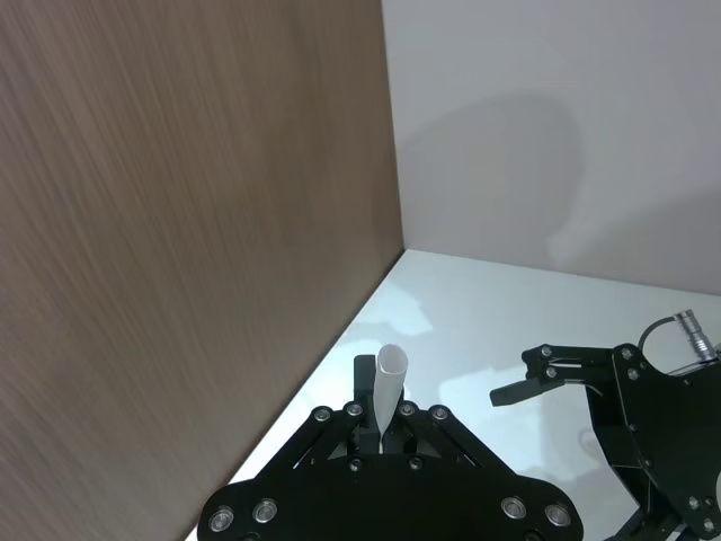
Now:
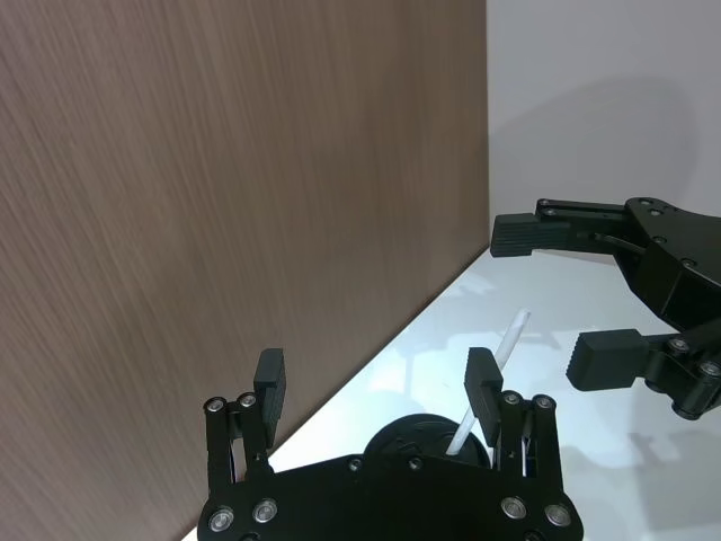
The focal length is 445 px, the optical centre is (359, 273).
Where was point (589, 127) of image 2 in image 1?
[490, 138]
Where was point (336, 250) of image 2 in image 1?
[249, 297]
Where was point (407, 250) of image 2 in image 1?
[323, 276]
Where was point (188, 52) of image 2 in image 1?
[48, 128]
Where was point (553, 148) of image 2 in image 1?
[458, 157]
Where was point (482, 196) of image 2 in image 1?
[394, 204]
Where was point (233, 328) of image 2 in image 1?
[145, 407]
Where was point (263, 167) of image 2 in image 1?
[157, 233]
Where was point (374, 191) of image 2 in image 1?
[284, 227]
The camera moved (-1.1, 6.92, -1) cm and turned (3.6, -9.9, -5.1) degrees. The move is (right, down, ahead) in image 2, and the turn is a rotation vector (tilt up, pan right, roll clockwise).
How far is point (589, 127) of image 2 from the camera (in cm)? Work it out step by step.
Match in image 1: (490, 138)
Lens distortion: small
Without the rotation = (490, 138) rotated by (-3.6, 9.9, 5.1) degrees = (587, 176)
Disparity in y = 176 - 127 = 49 px
Pixels from centre = 176 - 273 = -97 px
Depth = (focal length × move down - pixels from centre × move ahead) / disparity = (445 × 6.92 - (-97) × (-1)) / 49 = (3079.4 - 97) / 49 = 2982.4 / 49 = 60.9 cm
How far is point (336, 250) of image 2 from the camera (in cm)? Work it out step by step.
Match in image 1: (249, 297)
Lens distortion: small
Without the rotation = (249, 297) rotated by (-3.6, 9.9, 5.1) degrees = (325, 318)
Disparity in y = 318 - 250 = 68 px
Pixels from centre = 318 - 273 = 45 px
Depth = (focal length × move down - pixels from centre × move ahead) / disparity = (445 × 6.92 - 45 × (-1)) / 68 = (3079.4 - (-45)) / 68 = 3124.4 / 68 = 45.9 cm
